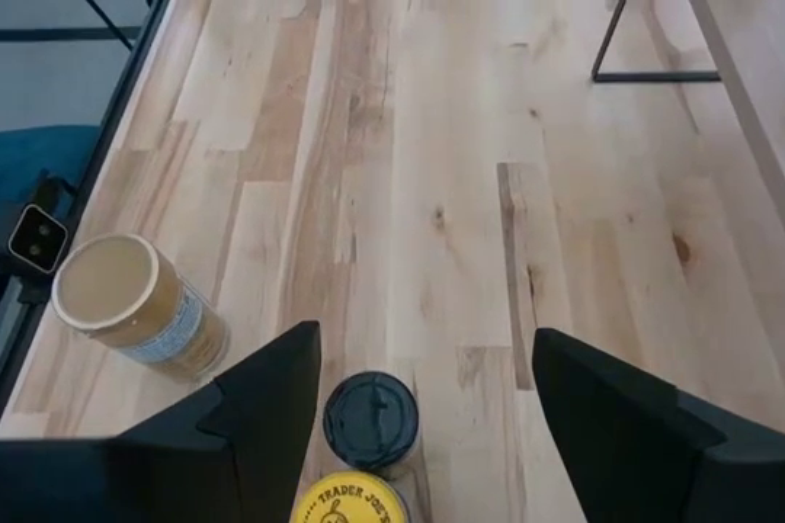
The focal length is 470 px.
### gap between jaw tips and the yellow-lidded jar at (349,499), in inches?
I estimate 4.8 in.

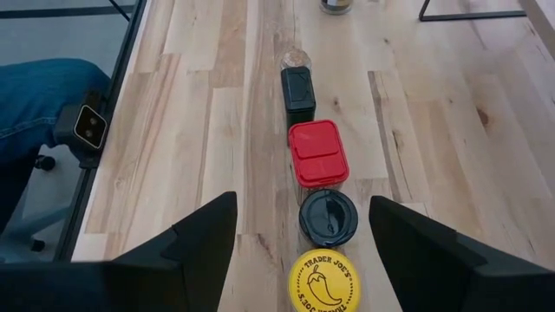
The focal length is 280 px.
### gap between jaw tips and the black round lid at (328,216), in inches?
I estimate 4.3 in.

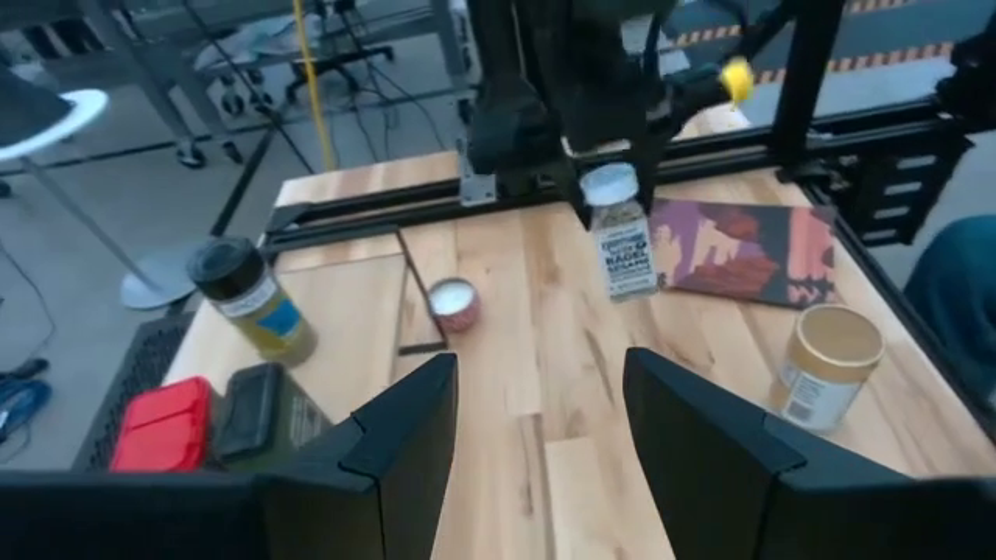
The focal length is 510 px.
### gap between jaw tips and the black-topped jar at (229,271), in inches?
I estimate 11.3 in.

